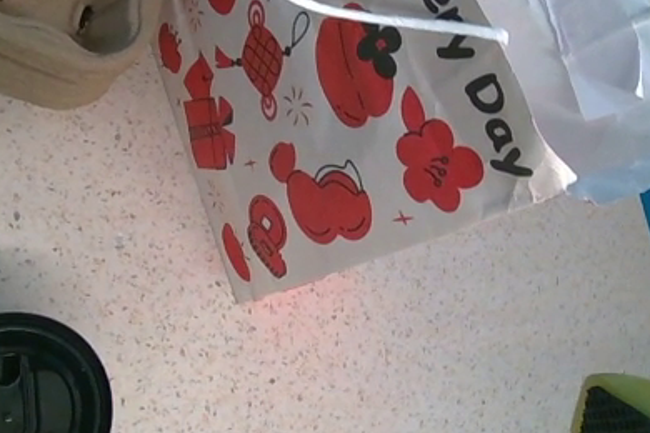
To aim at the black lids at column 15, row 418, where should the TCP go, across and up or down (metres)? Return JSON. Count right and down as positive.
Answer: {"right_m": -0.119, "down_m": 0.166}
please estimate depth for the black lids at column 15, row 418
In metres, please. Return JSON.
Answer: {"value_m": 0.297}
